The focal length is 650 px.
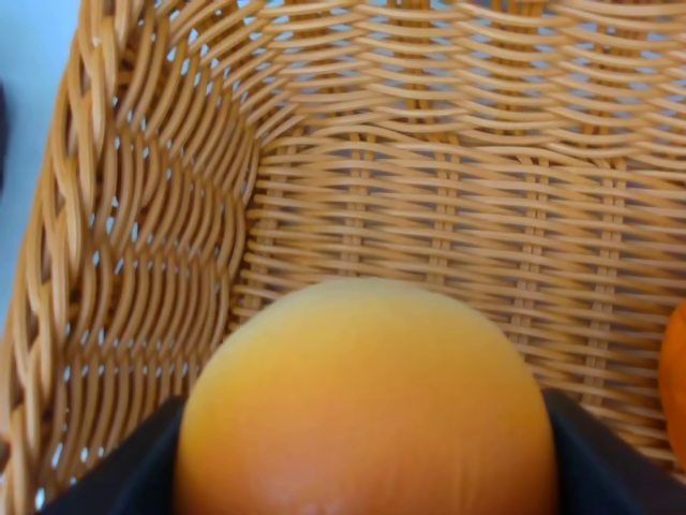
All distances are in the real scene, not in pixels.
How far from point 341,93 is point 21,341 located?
0.356 feet

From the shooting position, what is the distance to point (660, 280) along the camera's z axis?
192 millimetres

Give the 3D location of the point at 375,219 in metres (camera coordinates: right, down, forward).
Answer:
(0.009, -0.012, 0.199)

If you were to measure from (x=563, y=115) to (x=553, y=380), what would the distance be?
0.249 ft

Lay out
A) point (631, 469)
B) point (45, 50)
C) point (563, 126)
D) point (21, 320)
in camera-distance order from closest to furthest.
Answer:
point (631, 469), point (21, 320), point (563, 126), point (45, 50)

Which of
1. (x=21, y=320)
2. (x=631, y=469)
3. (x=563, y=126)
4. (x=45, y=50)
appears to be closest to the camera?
(x=631, y=469)

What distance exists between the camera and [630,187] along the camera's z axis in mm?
194

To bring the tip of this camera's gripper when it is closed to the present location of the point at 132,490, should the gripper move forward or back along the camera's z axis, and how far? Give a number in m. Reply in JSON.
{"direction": "back", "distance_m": 0.028}

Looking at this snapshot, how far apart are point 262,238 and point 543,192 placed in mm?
86

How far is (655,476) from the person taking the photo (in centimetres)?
9.4

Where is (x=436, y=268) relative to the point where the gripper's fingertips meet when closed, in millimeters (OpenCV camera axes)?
(25, -27, 77)

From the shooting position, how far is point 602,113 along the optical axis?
185 millimetres

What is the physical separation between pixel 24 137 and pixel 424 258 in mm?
139

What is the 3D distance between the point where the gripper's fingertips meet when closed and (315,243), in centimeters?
8.9

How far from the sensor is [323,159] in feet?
0.66

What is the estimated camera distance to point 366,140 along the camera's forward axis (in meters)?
0.20

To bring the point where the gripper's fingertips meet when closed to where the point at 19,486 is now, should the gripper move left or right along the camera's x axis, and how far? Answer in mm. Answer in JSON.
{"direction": "left", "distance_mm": 68}

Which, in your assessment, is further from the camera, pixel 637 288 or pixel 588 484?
pixel 637 288

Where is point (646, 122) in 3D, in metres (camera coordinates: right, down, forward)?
(0.083, -0.038, 0.183)

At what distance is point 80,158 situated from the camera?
140 mm

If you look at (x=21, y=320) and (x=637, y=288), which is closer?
(x=21, y=320)

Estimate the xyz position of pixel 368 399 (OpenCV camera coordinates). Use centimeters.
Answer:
(0.3, 2.1, 9.9)

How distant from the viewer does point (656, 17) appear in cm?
16.3

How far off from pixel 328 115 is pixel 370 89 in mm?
17

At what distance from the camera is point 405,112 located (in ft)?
0.64

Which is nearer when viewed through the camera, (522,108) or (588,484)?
(588,484)

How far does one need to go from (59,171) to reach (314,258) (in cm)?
8.2
